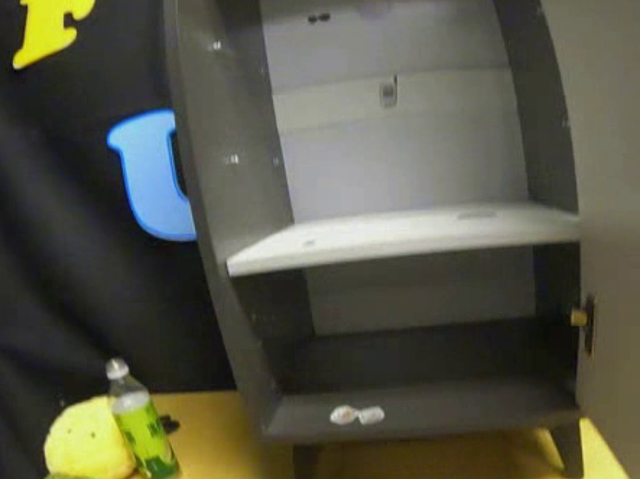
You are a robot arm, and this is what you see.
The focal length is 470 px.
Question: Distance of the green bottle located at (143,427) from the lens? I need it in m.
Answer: About 0.521 m from the camera.

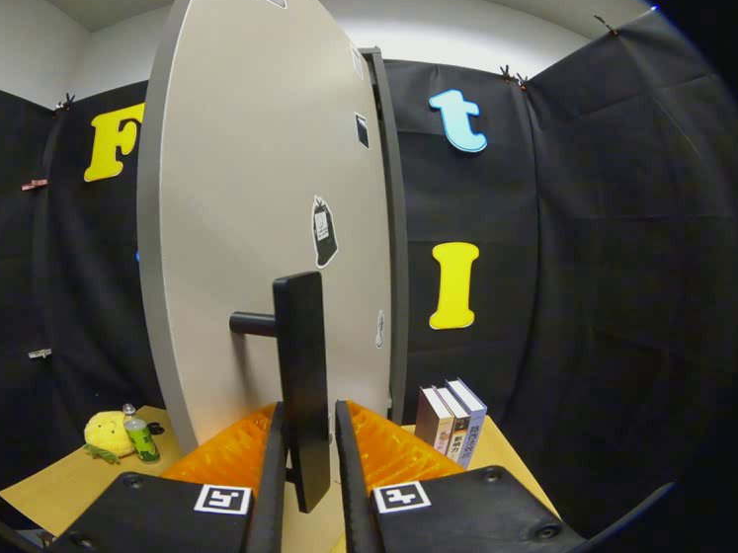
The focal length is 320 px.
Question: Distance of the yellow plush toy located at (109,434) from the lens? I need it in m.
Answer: About 0.488 m from the camera.

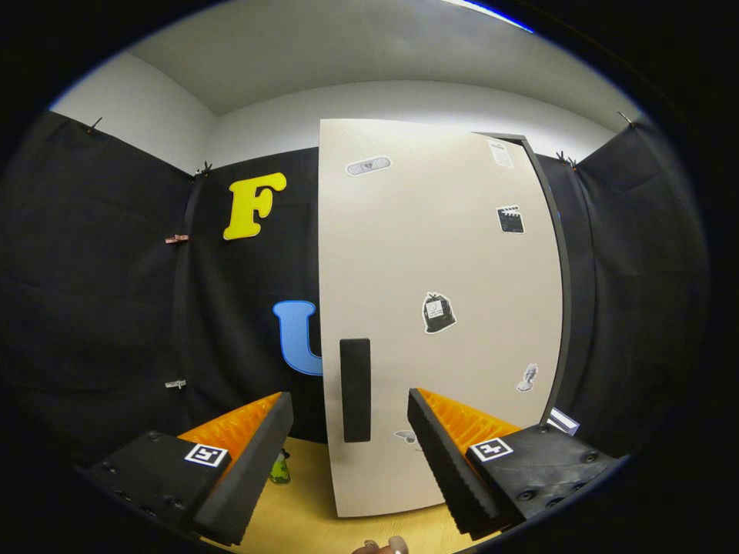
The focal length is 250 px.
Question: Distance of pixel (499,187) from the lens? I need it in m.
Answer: About 0.294 m from the camera.

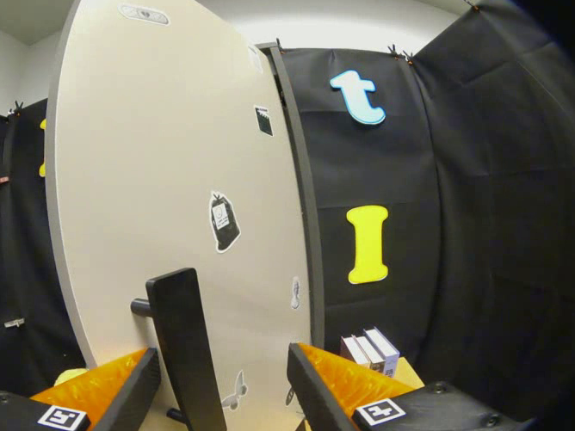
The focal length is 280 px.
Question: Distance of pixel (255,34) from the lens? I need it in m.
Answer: About 1.023 m from the camera.

